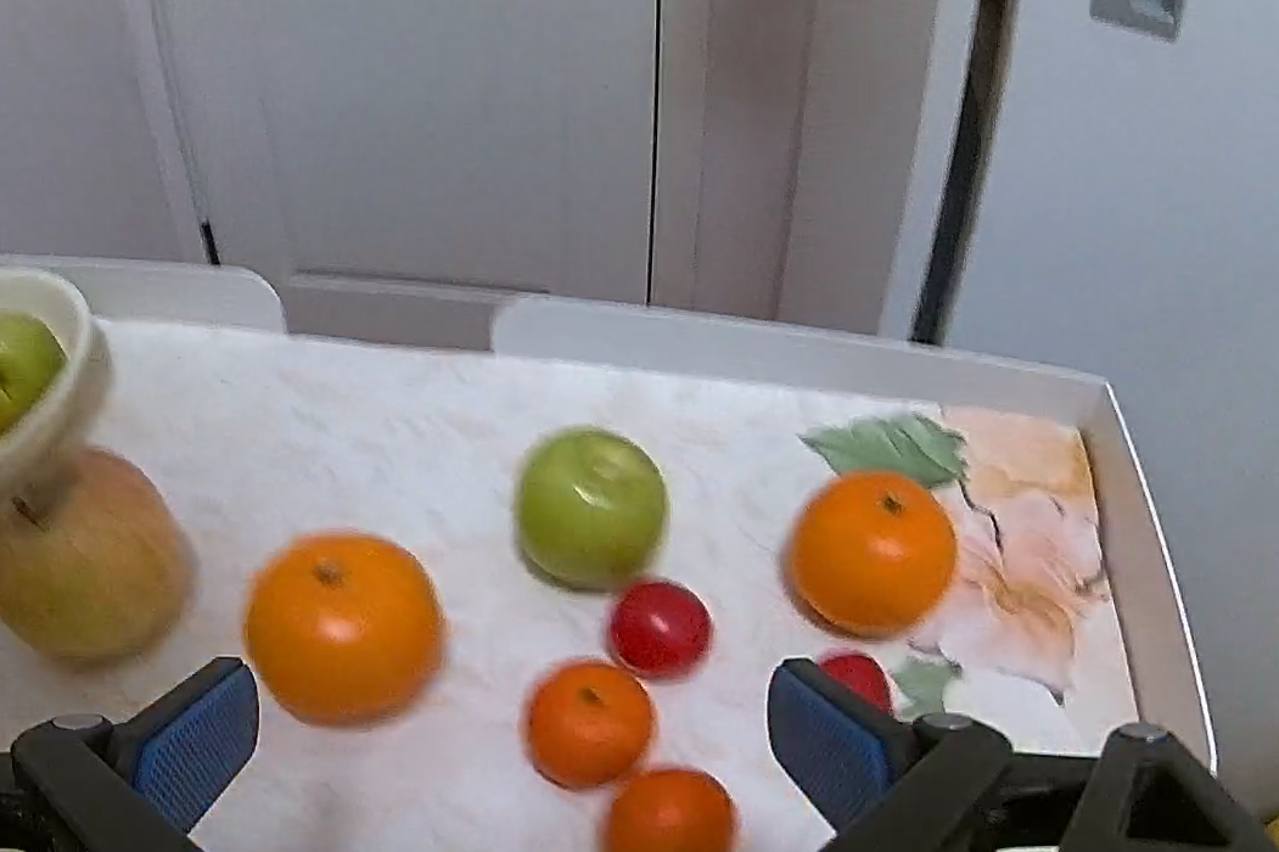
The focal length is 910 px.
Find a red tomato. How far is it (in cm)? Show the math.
Position in the image: (660, 622)
Endpoints: (614, 607), (704, 653)
Apparent size = √((704 − 614)² + (653 − 607)²) = 101 px
Physical size ≈ 3.2 cm
Depth = focal length × physical size ÷ apparent size = 910 × 3.2 ÷ 101 = 28.8 cm
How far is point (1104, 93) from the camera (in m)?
0.313
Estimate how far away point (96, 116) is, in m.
1.232
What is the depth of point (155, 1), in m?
1.211
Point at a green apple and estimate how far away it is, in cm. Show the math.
Position in the image: (592, 502)
Endpoints: (590, 427), (590, 589)
Apparent size = 589 − 427 = 162 px
Physical size ≈ 5.3 cm
Depth = focal length × physical size ÷ apparent size = 910 × 5.3 ÷ 162 = 29.8 cm
